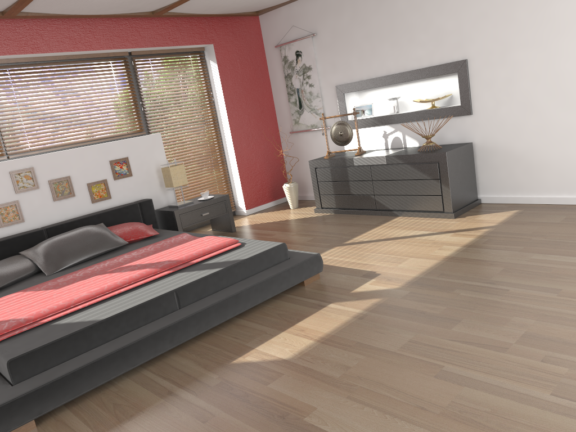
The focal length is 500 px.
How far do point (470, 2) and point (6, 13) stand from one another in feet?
13.0

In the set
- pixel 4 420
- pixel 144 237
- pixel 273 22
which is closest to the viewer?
pixel 4 420

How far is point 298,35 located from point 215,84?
45.9 inches

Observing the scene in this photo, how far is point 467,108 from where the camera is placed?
472 centimetres

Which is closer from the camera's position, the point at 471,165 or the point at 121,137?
the point at 471,165

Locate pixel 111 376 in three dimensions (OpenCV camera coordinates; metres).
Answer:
(-0.89, 0.81, 2.53)

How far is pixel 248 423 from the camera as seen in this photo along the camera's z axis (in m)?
2.05

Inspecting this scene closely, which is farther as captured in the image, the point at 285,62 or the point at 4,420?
the point at 285,62

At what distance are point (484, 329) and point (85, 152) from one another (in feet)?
12.9

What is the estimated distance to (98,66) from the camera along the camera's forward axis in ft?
17.0

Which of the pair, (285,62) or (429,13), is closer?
(429,13)

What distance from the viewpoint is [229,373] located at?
2480mm

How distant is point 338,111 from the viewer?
5.86 metres

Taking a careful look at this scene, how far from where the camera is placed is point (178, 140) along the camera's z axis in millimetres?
5815

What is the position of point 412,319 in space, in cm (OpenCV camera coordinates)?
(68, 56, 270)

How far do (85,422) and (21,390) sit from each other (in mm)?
325

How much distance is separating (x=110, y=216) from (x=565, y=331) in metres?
3.94

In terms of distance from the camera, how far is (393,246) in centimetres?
402

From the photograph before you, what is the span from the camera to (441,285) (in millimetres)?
3089

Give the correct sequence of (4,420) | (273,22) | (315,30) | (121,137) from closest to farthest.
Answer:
(4,420)
(121,137)
(315,30)
(273,22)

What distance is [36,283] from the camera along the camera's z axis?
3636mm

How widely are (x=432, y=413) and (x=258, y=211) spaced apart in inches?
184

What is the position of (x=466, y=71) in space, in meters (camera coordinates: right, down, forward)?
(1.65, -1.34, 4.62)
